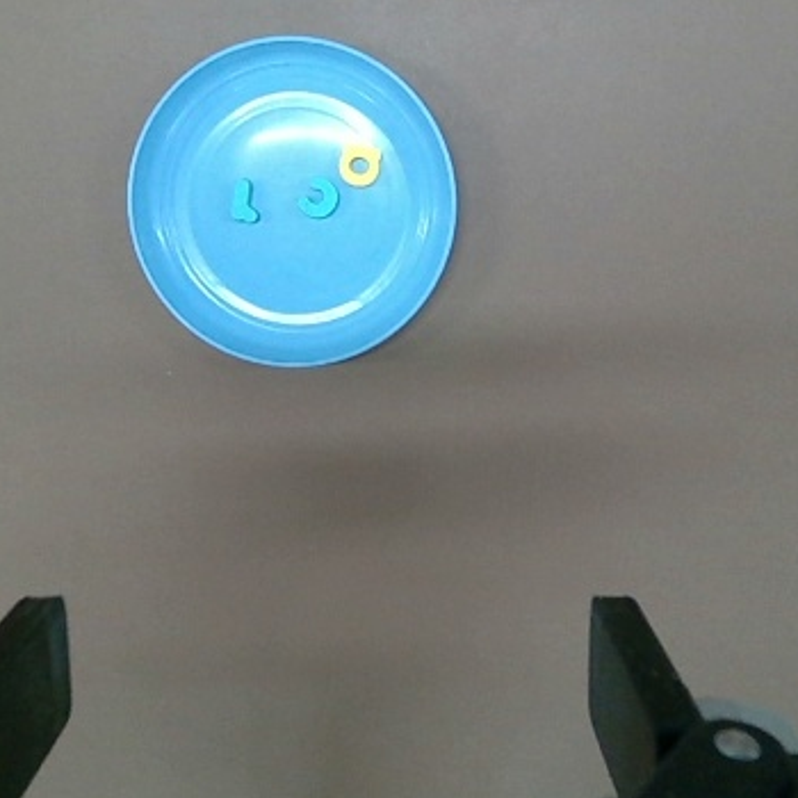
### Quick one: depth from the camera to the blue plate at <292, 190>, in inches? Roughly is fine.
21 in.

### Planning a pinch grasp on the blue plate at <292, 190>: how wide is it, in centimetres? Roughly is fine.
20 cm.

